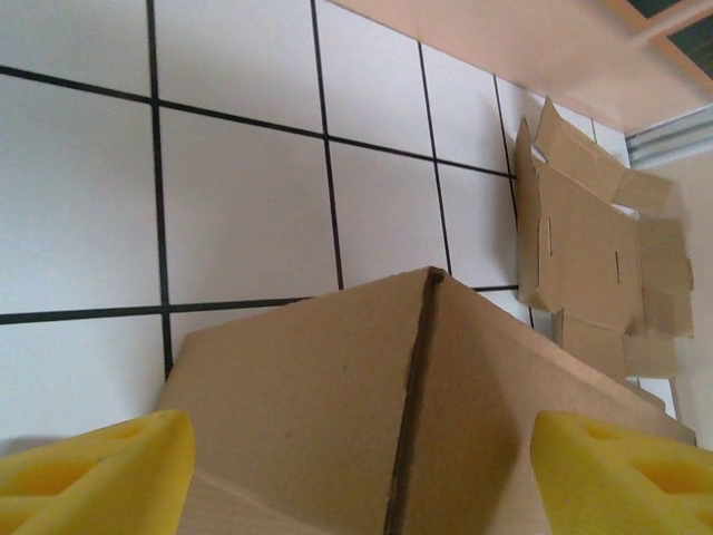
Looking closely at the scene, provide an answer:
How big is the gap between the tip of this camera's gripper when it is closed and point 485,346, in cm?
3.2

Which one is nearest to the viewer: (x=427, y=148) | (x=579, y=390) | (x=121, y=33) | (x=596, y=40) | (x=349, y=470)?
(x=349, y=470)

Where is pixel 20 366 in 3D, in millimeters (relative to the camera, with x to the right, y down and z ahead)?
(-126, 36, 165)

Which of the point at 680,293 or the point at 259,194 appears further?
the point at 680,293

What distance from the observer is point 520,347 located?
0.346ft

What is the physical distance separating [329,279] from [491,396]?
6.72 inches

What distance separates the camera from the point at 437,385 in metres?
0.084

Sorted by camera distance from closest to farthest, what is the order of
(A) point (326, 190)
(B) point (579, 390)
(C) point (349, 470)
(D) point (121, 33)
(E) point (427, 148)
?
(C) point (349, 470) → (B) point (579, 390) → (D) point (121, 33) → (A) point (326, 190) → (E) point (427, 148)

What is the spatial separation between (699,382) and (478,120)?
0.464 m

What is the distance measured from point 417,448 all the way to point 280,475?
0.037 metres

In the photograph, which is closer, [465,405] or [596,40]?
[465,405]

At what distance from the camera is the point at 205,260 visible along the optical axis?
0.215 m

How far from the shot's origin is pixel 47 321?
0.172 meters

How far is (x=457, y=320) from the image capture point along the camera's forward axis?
0.091 metres

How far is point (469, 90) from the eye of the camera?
37.7 centimetres

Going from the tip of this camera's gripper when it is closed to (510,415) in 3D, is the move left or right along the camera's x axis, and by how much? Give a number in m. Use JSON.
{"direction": "right", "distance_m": 0.033}

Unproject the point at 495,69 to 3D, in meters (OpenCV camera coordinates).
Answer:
(0.127, -0.181, 0.395)

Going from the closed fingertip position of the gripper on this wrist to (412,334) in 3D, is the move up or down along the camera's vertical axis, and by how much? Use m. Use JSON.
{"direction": "up", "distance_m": 0.021}

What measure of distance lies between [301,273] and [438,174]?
14.8 centimetres

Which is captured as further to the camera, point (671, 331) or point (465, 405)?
point (671, 331)

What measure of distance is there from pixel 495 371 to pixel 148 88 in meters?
0.205

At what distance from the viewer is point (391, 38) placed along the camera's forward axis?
324mm

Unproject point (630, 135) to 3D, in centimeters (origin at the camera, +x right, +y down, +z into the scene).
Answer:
(37.2, -18.2, 58.9)

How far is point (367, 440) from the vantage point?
0.084 metres

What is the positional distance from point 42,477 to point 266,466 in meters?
0.047

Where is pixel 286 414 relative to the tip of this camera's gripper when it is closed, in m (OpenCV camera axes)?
(-0.018, 0.001, 0.015)

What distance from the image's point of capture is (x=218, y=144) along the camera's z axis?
0.228 metres
